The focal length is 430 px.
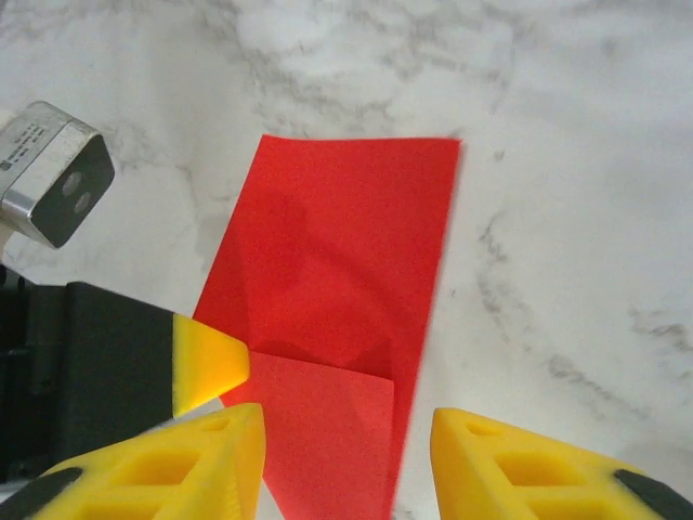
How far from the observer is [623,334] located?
0.134m

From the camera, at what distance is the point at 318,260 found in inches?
7.54

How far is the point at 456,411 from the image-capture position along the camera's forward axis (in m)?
0.086

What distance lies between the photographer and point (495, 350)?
15.1 cm

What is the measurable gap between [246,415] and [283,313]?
0.360 ft

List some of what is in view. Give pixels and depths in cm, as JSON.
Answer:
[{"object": "paper", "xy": [336, 260], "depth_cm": 18.8}]

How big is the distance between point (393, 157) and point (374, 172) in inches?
0.43

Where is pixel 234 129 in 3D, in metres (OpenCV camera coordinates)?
(-0.064, -0.077, 0.244)

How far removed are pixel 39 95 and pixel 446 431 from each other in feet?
1.500

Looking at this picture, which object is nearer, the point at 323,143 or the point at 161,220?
the point at 323,143

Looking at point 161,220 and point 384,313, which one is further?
point 161,220

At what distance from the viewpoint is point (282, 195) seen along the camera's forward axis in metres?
0.212

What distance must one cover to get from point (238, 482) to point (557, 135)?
15.5 centimetres

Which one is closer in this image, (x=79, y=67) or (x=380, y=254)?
(x=380, y=254)

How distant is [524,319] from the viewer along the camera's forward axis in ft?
0.488

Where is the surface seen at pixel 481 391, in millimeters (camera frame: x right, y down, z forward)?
(48, 45, 150)

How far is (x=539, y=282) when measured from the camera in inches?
5.89

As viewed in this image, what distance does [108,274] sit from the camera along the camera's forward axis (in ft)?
0.876
